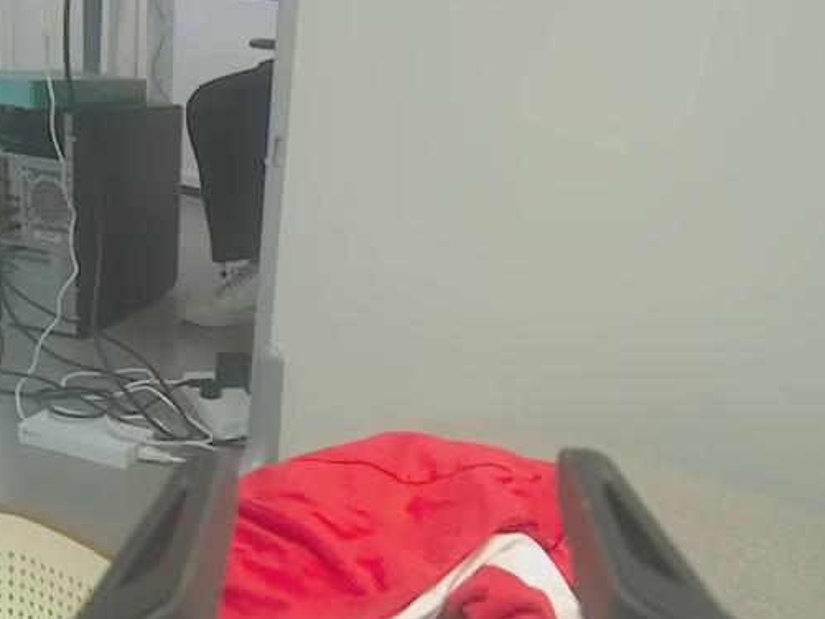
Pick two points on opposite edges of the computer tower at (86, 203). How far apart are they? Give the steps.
Real span ≈ 44.5 cm
Opposite edges: (84, 107), (89, 328)
Span in the image = sqrt((89 - 84)^2 + (328 - 107)^2) = 221 px
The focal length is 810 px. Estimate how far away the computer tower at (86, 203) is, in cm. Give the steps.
Depth = focal length * real span / span in the image = 810 * 44.5 / 221 = 163.1 cm
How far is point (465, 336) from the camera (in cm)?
92.9
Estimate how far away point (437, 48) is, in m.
0.846
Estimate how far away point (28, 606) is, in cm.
83.8
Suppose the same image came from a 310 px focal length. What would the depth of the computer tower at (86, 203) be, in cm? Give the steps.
Depth = focal length * real span / span in the image = 310 * 44.5 / 221 = 62.4 cm
